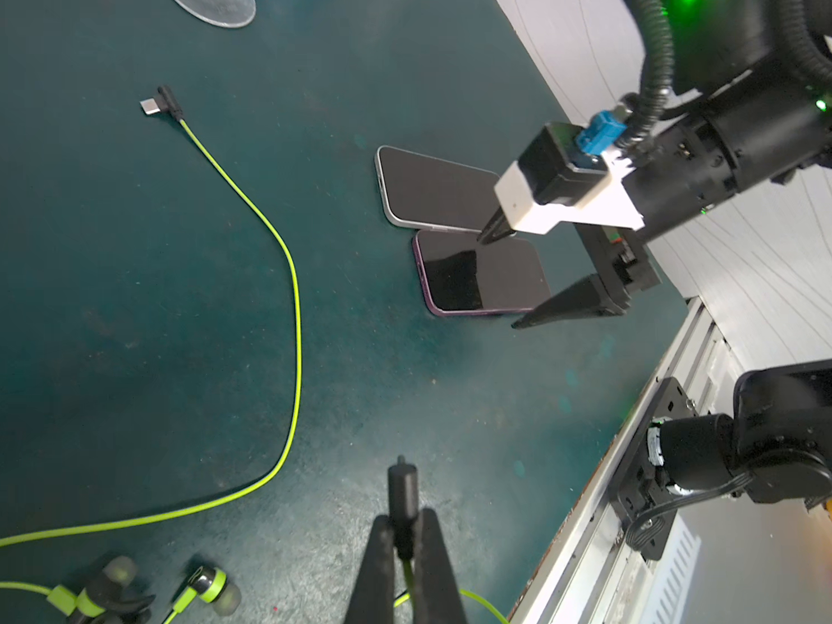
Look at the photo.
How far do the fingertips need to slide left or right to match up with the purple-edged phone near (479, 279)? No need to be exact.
0.07 m right

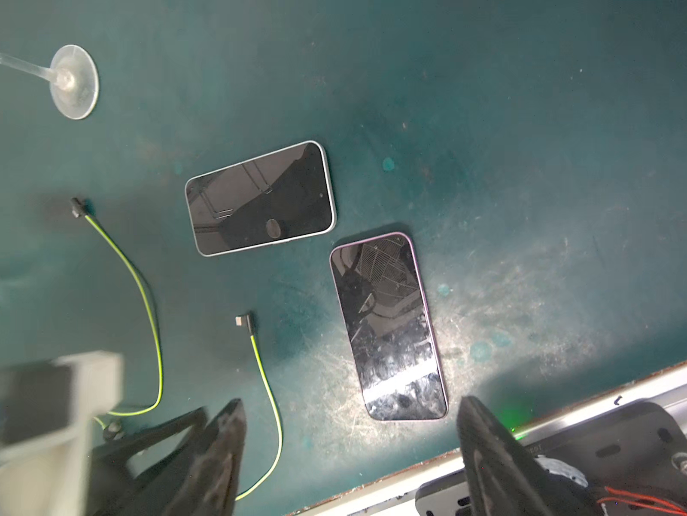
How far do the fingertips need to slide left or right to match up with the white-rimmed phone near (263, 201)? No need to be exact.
0.08 m left

